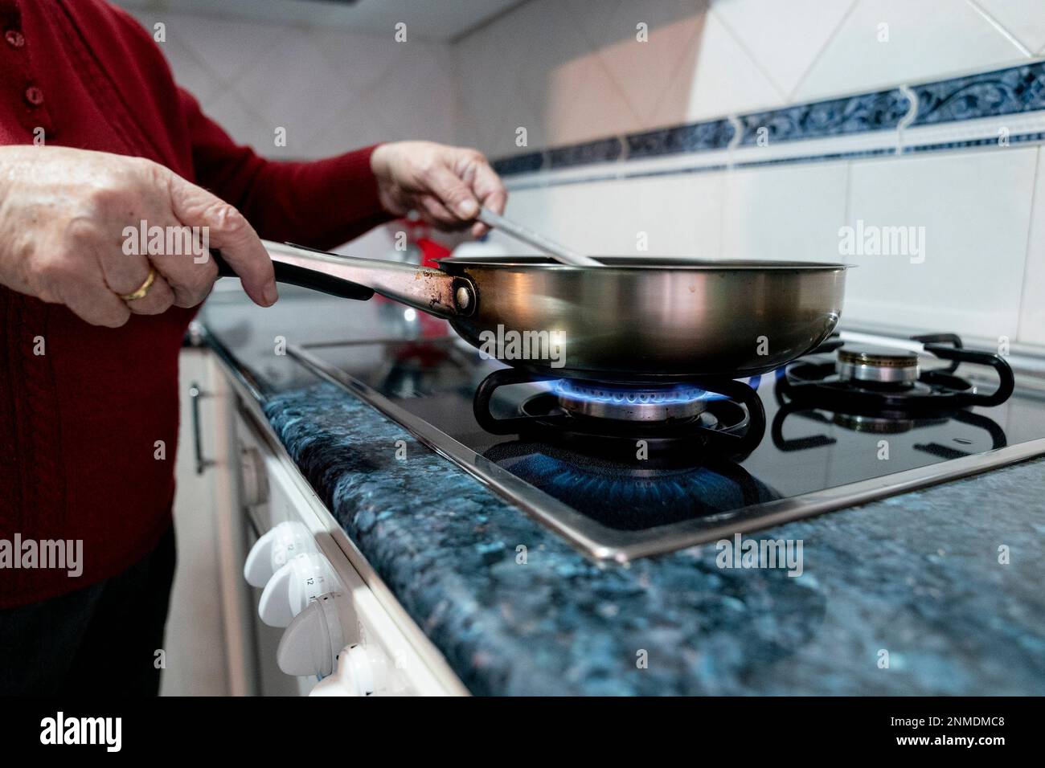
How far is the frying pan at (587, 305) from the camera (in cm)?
42.4
